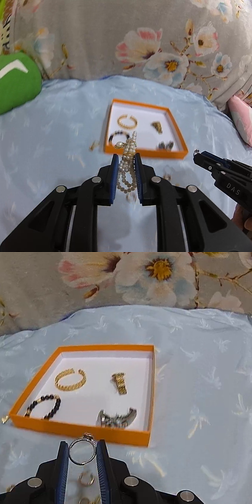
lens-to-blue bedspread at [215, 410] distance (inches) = 10
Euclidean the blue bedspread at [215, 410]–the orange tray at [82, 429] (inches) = 8
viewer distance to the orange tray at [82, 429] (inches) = 8
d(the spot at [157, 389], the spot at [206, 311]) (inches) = 14
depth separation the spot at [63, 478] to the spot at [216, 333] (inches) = 13
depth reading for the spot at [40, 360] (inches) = 16
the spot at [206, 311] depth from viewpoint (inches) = 19
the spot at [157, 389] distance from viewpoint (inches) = 12
